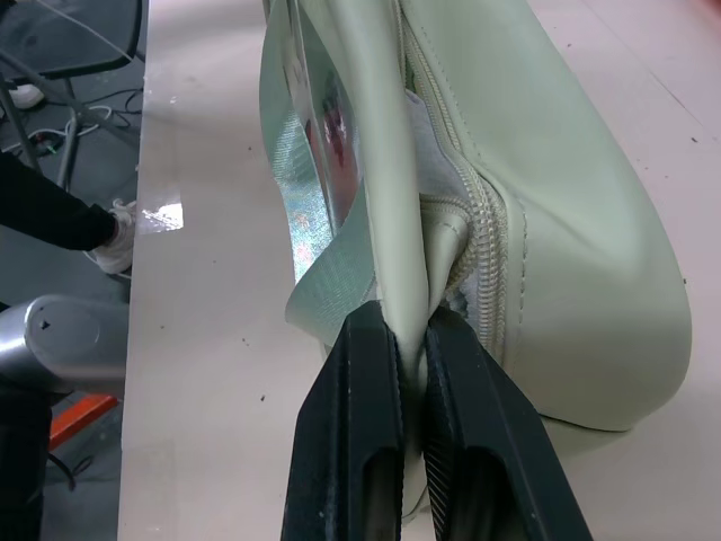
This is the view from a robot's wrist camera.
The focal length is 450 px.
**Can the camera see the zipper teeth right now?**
yes

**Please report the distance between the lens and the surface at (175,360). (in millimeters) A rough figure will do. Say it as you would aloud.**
two hundred thirty-nine millimetres

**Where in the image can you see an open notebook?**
not in this picture

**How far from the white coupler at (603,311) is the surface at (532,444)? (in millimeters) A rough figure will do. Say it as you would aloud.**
no white coupler in view

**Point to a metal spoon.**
not in the image

